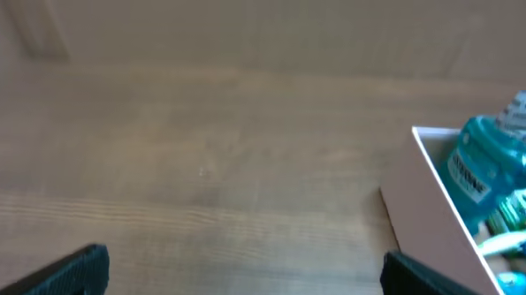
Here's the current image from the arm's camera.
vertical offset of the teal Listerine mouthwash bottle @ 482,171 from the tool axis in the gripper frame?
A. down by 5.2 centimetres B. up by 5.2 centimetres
A
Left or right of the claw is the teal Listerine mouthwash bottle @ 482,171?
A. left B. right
B
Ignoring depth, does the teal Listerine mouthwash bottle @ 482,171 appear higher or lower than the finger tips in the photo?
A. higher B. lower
A
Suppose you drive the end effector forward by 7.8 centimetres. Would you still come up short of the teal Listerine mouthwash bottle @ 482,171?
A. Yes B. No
A
